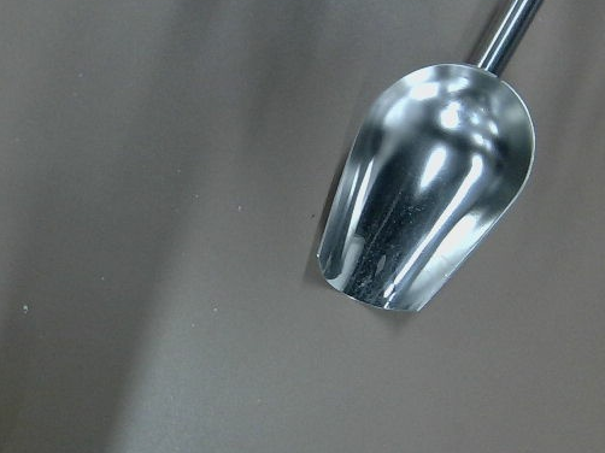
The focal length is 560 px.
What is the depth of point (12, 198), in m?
0.336
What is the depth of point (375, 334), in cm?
34.6
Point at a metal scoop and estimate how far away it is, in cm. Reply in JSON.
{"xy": [439, 162], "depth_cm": 32.1}
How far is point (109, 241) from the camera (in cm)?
33.9
